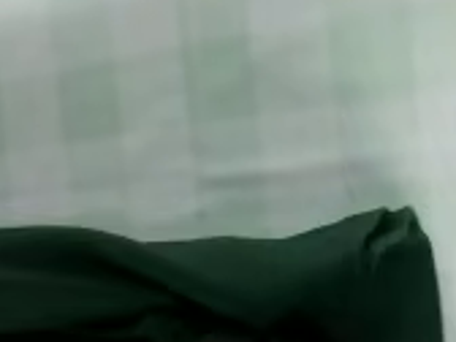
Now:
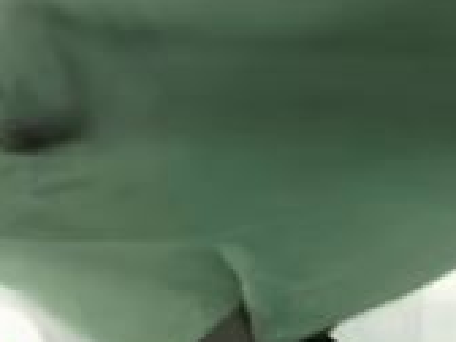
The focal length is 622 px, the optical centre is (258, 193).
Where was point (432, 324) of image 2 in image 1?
out of view
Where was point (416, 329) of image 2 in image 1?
out of view
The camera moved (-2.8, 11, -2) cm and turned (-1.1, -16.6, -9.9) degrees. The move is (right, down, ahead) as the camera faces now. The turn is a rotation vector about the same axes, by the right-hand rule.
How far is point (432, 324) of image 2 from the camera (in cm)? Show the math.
In image 1: out of view, so can't triangulate
Depth by eye ≈ 35.8 cm
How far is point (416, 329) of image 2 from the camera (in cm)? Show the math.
In image 1: out of view, so can't triangulate
Depth by eye ≈ 36.5 cm
